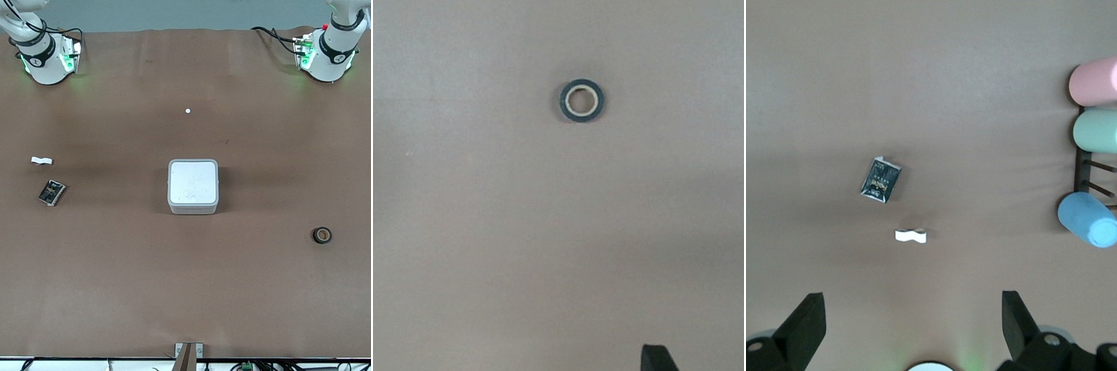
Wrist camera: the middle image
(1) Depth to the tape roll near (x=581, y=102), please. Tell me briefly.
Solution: 59.2 centimetres.
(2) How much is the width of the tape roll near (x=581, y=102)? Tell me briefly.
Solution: Probably around 5.5 centimetres.
